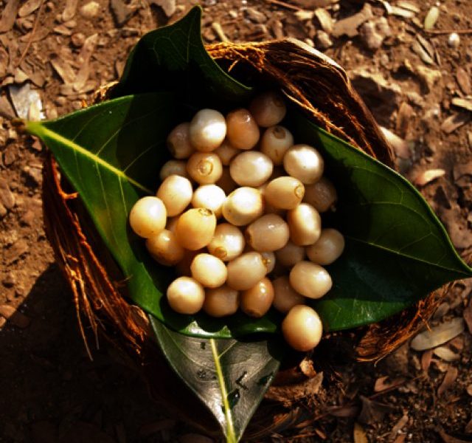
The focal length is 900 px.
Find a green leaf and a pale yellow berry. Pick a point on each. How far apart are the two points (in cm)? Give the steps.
Green leaf: pixel (223, 373), depth ≈ 37.3 cm
Pale yellow berry: pixel (302, 328), depth ≈ 37.5 cm
Difference in the image plane ≈ 3.8 cm
Depth difference = 37.5 − 37.3 = 0.2 cm
Total distance = √(difference in the image plane² + depth difference²) = √(3.8² + 0.2²) = 3.8 cm
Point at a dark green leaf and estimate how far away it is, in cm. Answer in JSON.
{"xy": [179, 67], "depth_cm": 38.3}
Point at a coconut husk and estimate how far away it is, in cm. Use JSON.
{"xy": [131, 322], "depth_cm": 37.2}
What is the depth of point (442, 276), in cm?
36.9
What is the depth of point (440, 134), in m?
0.49
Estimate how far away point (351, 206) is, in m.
0.39
